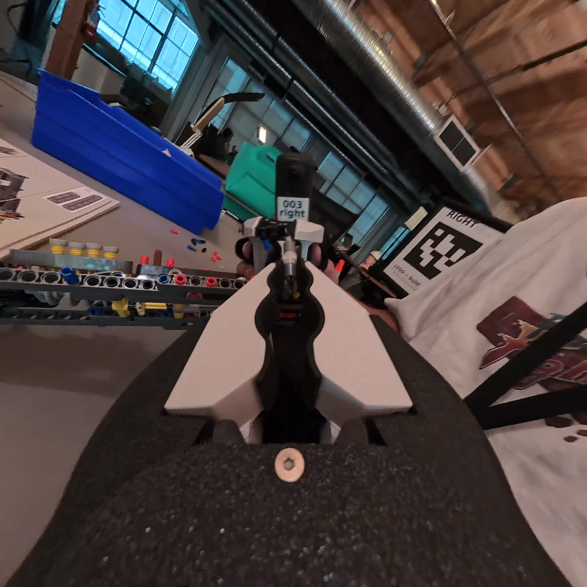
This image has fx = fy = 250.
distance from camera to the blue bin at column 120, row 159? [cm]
40.3
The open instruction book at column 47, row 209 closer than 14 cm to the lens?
no
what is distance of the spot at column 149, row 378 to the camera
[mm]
71
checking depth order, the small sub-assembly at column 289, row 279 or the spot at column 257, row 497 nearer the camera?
spot at column 257, row 497
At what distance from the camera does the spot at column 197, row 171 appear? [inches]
24.0
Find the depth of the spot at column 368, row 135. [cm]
490.2
